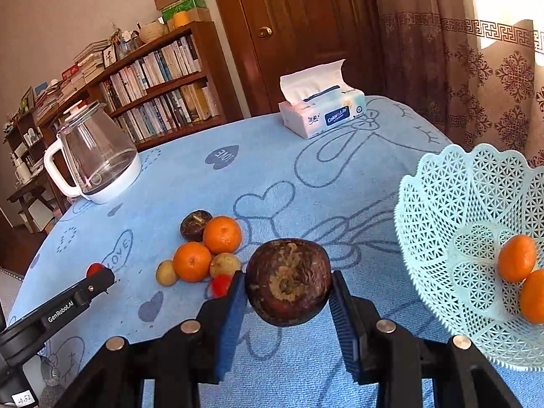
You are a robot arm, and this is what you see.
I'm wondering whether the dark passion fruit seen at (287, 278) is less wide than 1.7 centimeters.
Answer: No
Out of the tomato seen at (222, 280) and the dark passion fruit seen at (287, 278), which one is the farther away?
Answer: tomato
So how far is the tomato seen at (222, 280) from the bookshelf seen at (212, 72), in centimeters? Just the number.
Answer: 120.4
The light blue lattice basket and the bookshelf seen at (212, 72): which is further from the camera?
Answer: bookshelf
